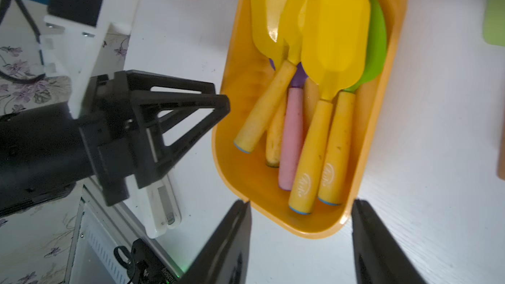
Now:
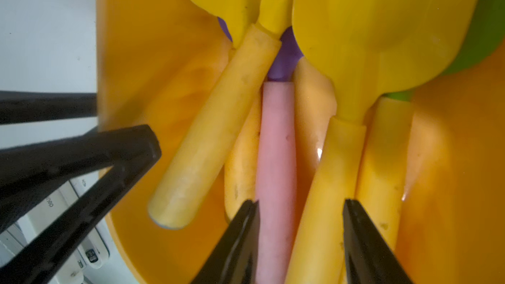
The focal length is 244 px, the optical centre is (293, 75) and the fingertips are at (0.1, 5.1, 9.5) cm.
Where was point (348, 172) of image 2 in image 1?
[324, 124]
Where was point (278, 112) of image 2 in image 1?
[294, 101]
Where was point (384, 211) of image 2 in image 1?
[339, 141]
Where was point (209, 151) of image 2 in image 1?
[264, 113]
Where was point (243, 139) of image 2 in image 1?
[278, 115]
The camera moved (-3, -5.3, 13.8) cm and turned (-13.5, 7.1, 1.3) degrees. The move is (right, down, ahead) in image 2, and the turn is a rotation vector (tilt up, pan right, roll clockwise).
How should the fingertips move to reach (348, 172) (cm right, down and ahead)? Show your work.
Same point in image 1: (324, 124)
Lens distortion: small
Without the rotation = (324, 124) rotated by (13.5, -7.1, -1.3) degrees = (294, 65)
Parallax in y = 65 − 172 = -107 px
Pixels from centre = 65 − 75 = -10 px
Depth = (focal length × move down − pixels from centre × move ahead) / parallax = (244 × (-5.3) − (-10) × 13.8) / (-107) = (-1293.2 − (-138)) / (-107) = -1155.2 / (-107) = 10.8 cm
Right of the camera ≈ 2.4 cm
Down from the camera ≈ 4.0 cm
From the fingertips = (right, down, depth) − fingertips = (2.4, 4.0, 10.8) − (0.1, 5.1, 9.5) = (2.3, -1.1, 1.3) cm
Is that point where the fingertips would close? no
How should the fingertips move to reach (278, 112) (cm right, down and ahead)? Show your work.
Same point in image 1: (294, 101)
Lens distortion: small
Without the rotation = (294, 101) rotated by (13.5, -7.1, -1.3) degrees = (263, 43)
Parallax in y = 43 − 112 = -69 px
Pixels from centre = 43 − 75 = -32 px
Depth = (focal length × move down − pixels from centre × move ahead) / parallax = (244 × (-5.3) − (-32) × 13.8) / (-69) = (-1293.2 − (-441.6)) / (-69) = -851.6 / (-69) = 12.3 cm
Right of the camera = (x − centre x) × depth / focal length = (278 − 293) × 12.3 / 244 = -0.8 cm
Down from the camera = (y − centre y) × depth / focal length = (112 − 75) × 12.3 / 244 = 1.9 cm
From the fingertips = (right, down, depth) − fingertips = (-0.8, 1.9, 12.3) − (0.1, 5.1, 9.5) = (-0.9, -3.2, 2.8) cm
Is that point where the fingertips would close? no
